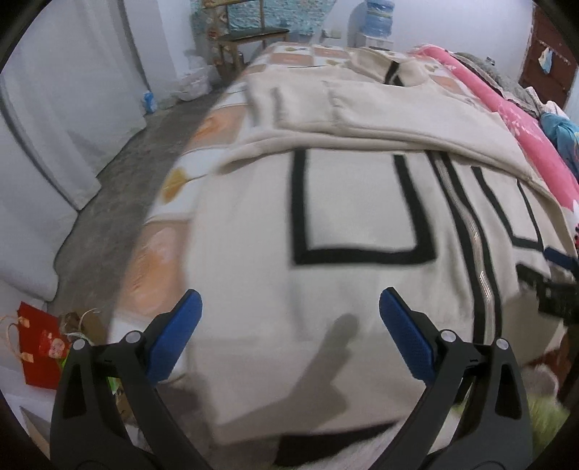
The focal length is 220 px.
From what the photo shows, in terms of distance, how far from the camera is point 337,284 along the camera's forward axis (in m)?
0.15

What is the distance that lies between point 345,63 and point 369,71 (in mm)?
49

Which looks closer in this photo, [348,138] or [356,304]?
[356,304]

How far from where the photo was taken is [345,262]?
15.4 centimetres

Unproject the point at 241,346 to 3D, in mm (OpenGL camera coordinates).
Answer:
(-31, -75, -128)

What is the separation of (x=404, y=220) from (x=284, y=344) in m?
0.14

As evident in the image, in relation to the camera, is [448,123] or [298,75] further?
[298,75]

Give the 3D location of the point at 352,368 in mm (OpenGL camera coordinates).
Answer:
(40, -89, -120)

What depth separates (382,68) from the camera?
0.30m

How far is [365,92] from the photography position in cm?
25.6

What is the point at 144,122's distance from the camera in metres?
1.14

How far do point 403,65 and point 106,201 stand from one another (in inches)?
52.28

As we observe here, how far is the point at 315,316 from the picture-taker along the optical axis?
0.14m

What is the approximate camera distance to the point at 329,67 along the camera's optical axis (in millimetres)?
325

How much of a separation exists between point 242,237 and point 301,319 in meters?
0.08

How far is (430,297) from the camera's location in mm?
134

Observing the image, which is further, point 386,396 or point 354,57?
point 354,57
